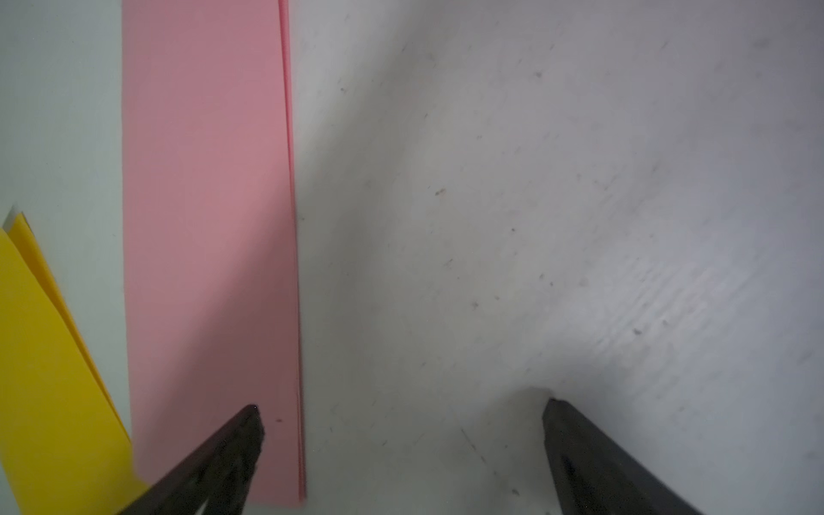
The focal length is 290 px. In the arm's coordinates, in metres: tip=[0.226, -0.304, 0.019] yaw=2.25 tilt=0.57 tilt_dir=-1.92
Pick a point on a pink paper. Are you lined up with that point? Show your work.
Pink paper: pixel (210, 245)
Spot straight below the gripper: (415, 403)
Gap right in the picture ≈ -0.101 m
Gap up in the picture ≈ 0.055 m
Picture right, in the arm's axes = (cos(yaw), sin(yaw)) = (cos(2.25), sin(2.25)) = (-0.628, 0.778)
Picture up, in the arm's axes = (-sin(yaw), cos(yaw)) = (-0.778, -0.628)
Move = gap right × picture right + gap up × picture up = -0.101 × (-0.628, 0.778) + 0.055 × (-0.778, -0.628) = (0.021, -0.113) m
Target = tip + move = (0.226, -0.304) + (0.021, -0.113) = (0.247, -0.417) m
Length of the move = √(0.021² + (-0.113)²) = 0.115 m
Lined up (within 0.02 m)? 0.115 ≥ 0.02, so no
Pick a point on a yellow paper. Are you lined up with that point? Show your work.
Yellow paper: pixel (64, 438)
Spot straight below the gripper: (415, 403)
Gap right in the picture ≈ -0.176 m
Gap up in the picture ≈ -0.035 m
Picture right, in the arm's axes = (cos(yaw), sin(yaw)) = (cos(2.25), sin(2.25)) = (-0.628, 0.778)
Picture up, in the arm's axes = (-sin(yaw), cos(yaw)) = (-0.778, -0.628)
Move = gap right × picture right + gap up × picture up = -0.176 × (-0.628, 0.778) + (-0.035) × (-0.778, -0.628) = (0.138, -0.115) m
Target = tip + move = (0.226, -0.304) + (0.138, -0.115) = (0.364, -0.419) m
Length of the move = √(0.138² + (-0.115)²) = 0.180 m
Lined up (within 0.02 m)? 0.180 ≥ 0.02, so no
